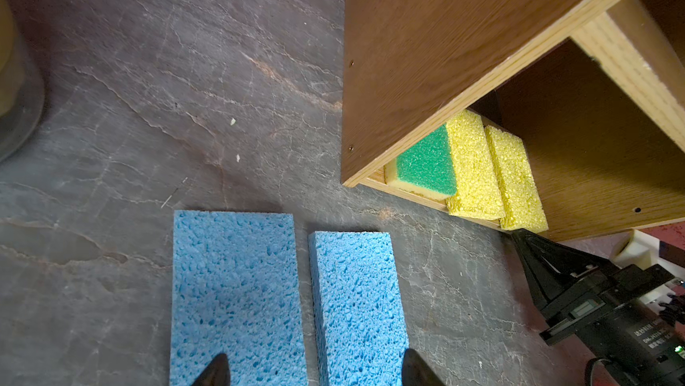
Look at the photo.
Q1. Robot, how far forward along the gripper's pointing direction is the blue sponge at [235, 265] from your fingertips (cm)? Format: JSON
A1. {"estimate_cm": 7.3}

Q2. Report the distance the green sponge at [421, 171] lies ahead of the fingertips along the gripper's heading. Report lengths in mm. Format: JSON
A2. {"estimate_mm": 165}

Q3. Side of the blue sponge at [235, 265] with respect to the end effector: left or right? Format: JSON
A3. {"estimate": "left"}

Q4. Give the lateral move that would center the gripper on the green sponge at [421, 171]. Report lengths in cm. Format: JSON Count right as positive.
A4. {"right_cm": 9.6}

